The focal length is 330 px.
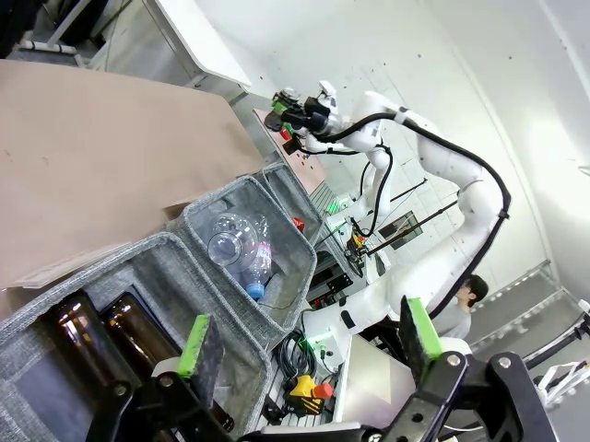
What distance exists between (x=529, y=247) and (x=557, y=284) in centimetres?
57.9

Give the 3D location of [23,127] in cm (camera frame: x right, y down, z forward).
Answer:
(-33.9, -12.3, 30.5)

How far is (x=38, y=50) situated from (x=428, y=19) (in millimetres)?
3374

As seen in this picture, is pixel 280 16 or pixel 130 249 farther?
pixel 280 16

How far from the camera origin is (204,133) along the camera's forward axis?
2.577 ft

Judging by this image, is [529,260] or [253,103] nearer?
[253,103]

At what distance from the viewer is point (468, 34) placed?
239.6cm

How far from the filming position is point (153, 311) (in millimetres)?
375

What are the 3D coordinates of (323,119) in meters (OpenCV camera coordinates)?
(0.081, -0.306, 0.923)

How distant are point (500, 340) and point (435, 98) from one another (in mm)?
2575

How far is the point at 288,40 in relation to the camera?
3148mm

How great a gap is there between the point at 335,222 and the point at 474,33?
215.8cm

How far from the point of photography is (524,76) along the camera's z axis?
2.045m

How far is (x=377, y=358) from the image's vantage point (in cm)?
115.8

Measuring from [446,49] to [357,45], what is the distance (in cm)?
92.4

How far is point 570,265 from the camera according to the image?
2668mm

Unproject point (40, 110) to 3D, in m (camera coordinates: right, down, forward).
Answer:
(-0.346, -0.156, 0.340)

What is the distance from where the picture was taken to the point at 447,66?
2.851 metres

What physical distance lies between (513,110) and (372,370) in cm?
272.0

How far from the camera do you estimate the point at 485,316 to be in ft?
10.666

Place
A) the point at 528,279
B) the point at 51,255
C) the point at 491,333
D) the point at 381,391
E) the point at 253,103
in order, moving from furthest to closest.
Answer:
the point at 528,279 → the point at 491,333 → the point at 253,103 → the point at 381,391 → the point at 51,255

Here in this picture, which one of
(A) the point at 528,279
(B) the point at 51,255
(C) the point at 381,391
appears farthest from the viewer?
(A) the point at 528,279

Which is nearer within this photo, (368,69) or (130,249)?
(130,249)
